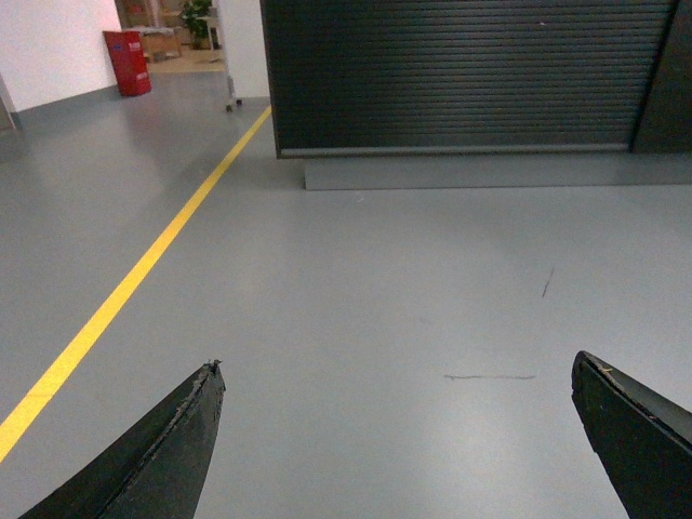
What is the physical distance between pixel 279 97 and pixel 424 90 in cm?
52.1

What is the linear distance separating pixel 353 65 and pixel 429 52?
0.27 metres

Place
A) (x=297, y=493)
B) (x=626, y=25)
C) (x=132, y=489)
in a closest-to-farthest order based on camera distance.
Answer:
(x=132, y=489)
(x=297, y=493)
(x=626, y=25)

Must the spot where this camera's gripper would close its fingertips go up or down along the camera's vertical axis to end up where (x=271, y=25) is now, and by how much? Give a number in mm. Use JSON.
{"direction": "up", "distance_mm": 836}

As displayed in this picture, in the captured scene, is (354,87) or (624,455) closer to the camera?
(624,455)

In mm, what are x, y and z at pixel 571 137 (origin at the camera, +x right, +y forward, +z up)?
(811, 1631, 490)

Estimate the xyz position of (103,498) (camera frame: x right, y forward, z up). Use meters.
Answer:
(-0.037, 0.063, -0.034)

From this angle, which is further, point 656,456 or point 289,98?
point 289,98

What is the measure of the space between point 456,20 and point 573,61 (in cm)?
43.9

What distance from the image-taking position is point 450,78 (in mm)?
1526

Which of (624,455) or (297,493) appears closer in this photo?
(624,455)

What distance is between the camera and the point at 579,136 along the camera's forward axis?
1.63 m

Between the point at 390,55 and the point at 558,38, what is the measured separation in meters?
0.57

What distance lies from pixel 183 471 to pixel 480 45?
166.8 centimetres

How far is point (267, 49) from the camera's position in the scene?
147.7 centimetres

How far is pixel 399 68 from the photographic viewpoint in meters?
1.51

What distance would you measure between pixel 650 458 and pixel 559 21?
1725 millimetres

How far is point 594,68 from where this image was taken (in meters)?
1.51

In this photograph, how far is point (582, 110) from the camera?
62.23 inches

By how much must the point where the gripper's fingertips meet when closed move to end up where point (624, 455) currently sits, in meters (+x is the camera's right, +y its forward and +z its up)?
(0.043, -0.018, -0.014)

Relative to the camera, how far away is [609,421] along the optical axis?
3.36 inches

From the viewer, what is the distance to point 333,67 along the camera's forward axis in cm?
151.1

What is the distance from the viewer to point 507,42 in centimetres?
147.0

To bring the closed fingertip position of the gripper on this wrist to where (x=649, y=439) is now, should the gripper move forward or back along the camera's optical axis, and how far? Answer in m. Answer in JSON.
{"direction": "back", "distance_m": 0.024}

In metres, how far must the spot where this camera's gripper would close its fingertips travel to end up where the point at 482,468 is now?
0.73

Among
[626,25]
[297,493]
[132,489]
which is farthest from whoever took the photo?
[626,25]

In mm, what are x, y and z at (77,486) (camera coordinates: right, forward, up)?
(-43, 66, -34)
